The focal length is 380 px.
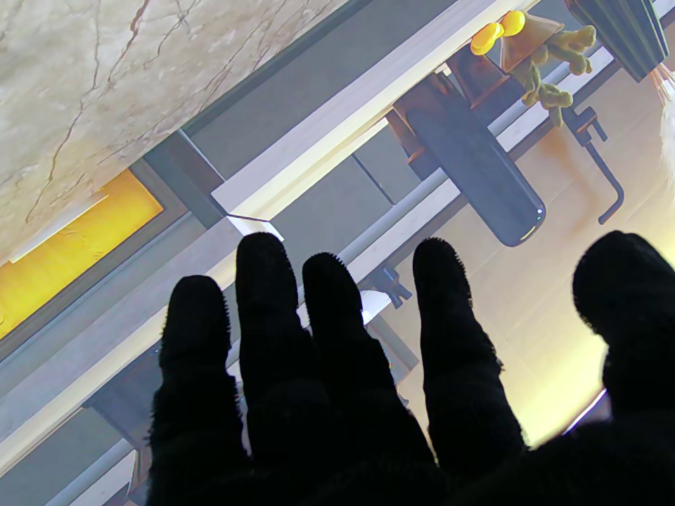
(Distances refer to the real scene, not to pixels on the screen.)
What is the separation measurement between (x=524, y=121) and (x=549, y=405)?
0.40 meters

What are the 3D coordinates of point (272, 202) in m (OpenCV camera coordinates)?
(-0.078, -0.063, 0.486)

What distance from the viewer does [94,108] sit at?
32.1 centimetres

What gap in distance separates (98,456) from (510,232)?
0.58 m

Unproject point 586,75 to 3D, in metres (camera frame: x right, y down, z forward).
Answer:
(0.354, -0.253, 0.509)

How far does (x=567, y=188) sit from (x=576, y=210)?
0.112 ft

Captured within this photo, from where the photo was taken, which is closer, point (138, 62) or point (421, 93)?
point (138, 62)

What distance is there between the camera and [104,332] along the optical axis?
1.558 ft

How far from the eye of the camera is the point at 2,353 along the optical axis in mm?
468

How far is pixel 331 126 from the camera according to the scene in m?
0.49

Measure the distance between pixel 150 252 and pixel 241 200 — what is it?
0.12m

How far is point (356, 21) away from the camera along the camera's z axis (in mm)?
494

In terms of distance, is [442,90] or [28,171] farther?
[442,90]

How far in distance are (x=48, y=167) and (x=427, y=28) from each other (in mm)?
451

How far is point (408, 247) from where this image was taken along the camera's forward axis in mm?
492

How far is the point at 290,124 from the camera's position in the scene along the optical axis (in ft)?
1.60

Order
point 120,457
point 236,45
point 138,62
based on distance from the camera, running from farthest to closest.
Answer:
point 120,457
point 236,45
point 138,62

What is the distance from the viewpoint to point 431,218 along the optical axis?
493mm

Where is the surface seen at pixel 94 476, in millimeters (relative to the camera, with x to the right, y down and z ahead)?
(-281, 261, 475)

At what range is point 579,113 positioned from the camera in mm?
508

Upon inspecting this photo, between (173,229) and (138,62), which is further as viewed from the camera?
(173,229)

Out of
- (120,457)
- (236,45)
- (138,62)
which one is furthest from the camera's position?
(120,457)

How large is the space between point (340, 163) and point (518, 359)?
35.5cm
